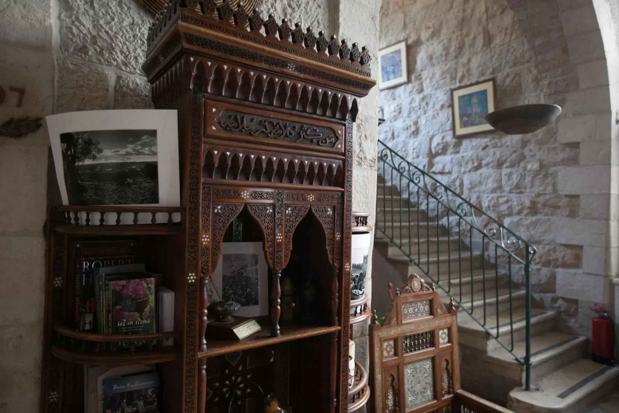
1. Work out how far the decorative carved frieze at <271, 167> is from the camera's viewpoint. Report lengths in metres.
~1.73m
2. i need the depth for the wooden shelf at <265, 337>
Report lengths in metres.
~1.73m
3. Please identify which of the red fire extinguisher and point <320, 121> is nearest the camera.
Point <320, 121>
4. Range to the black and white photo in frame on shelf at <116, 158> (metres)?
~1.57m
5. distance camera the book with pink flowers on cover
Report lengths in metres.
~1.58m
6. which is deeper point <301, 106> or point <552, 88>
Point <552, 88>
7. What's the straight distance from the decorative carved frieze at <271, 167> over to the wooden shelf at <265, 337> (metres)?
~0.63m
